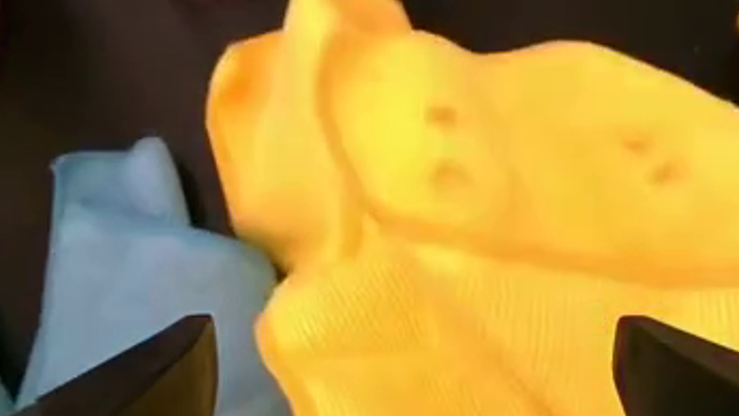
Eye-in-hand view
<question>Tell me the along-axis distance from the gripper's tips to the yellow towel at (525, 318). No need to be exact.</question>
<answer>65 millimeters</answer>
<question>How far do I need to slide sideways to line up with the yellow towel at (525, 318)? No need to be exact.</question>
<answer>33 millimeters to the right</answer>
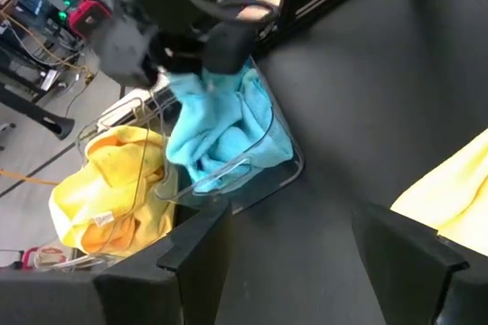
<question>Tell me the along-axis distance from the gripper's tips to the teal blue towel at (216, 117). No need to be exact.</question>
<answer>247 millimeters</answer>
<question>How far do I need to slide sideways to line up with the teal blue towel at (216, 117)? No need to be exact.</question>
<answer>71 millimeters to the left</answer>
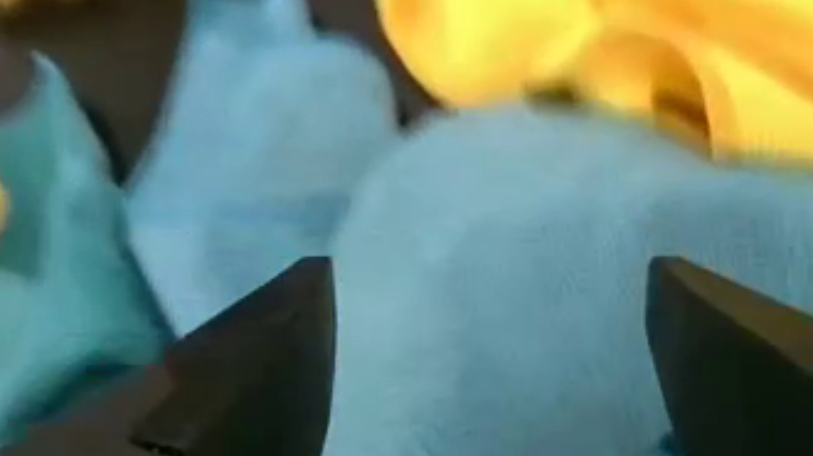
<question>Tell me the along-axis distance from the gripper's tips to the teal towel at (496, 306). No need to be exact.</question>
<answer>36 millimeters</answer>
